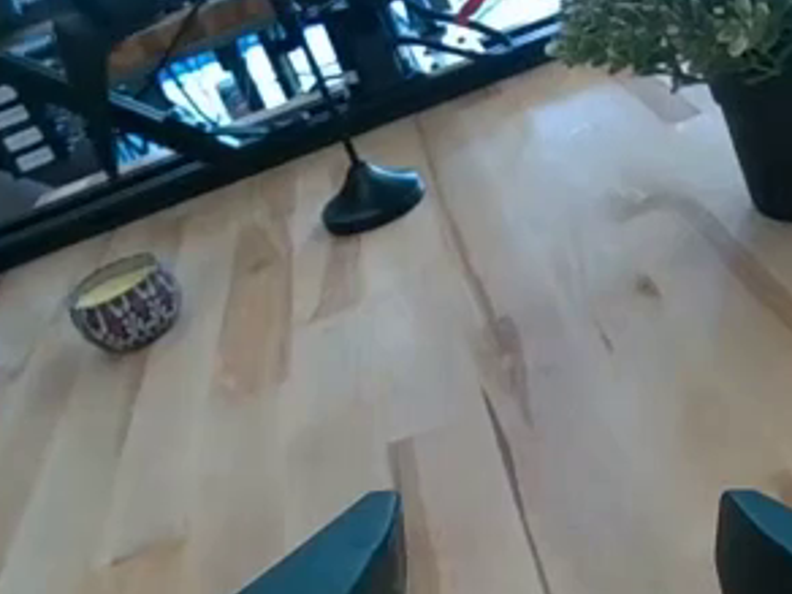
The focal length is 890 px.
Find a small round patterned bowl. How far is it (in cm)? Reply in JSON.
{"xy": [126, 302], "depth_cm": 49.5}
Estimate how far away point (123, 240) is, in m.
0.682
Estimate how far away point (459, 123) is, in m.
0.657
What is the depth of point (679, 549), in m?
0.273
